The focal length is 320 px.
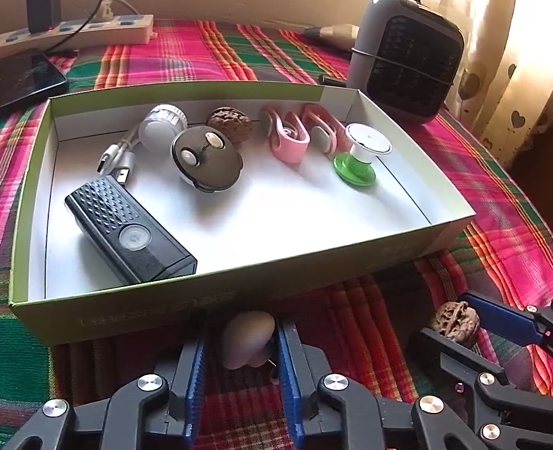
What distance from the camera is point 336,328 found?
0.140 meters

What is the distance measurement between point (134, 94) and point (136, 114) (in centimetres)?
1.6

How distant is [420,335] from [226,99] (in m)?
0.189

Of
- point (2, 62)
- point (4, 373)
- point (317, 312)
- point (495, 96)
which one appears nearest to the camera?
point (4, 373)

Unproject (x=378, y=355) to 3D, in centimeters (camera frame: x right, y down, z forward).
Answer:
(5.0, 6.1, 13.6)

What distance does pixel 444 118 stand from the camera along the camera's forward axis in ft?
1.322

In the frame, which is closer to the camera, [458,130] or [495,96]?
[458,130]

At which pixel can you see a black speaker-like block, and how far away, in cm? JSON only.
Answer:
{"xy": [131, 231], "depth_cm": 11.6}

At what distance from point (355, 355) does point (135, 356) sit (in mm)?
96

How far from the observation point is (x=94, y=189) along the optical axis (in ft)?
0.412

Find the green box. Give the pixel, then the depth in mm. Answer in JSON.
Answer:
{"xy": [137, 311], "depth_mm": 101}

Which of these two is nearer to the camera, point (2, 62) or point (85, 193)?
point (85, 193)

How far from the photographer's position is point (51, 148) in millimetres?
152

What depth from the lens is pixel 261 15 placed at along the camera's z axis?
48.7 cm

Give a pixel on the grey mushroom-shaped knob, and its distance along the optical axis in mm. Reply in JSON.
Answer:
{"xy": [245, 338], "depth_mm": 106}

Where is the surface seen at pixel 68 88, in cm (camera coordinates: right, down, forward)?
(-18.2, -12.7, 22.1)

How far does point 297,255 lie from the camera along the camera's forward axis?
114 mm

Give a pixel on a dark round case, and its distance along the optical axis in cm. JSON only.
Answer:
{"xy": [206, 160], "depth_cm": 16.4}

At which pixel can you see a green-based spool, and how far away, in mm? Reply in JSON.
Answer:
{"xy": [357, 154], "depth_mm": 203}

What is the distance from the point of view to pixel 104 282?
0.122m

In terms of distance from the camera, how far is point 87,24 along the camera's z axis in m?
0.294

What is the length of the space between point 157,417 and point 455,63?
1.229 ft
